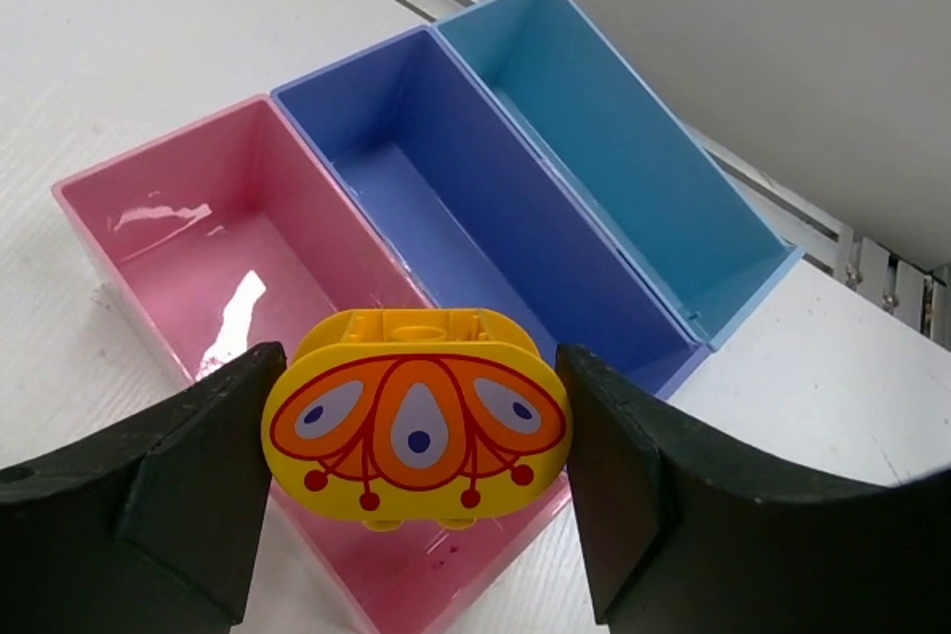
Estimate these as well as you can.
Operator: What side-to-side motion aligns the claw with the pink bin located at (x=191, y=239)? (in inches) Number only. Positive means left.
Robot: 3.8
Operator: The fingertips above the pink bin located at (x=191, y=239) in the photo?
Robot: no
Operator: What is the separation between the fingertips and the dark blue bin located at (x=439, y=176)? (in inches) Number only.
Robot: 6.2
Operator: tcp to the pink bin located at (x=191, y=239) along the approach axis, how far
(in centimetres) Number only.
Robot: 9.3
